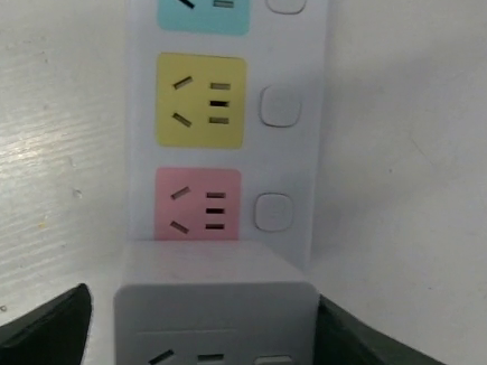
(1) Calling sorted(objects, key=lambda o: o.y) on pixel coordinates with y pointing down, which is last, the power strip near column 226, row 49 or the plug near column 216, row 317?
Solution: the plug
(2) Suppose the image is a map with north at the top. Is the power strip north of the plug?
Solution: yes
